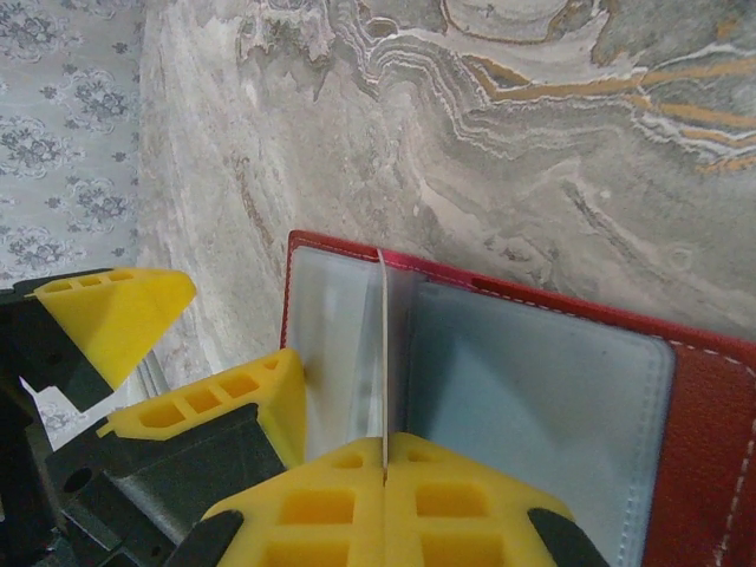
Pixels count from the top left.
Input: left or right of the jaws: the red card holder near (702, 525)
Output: right
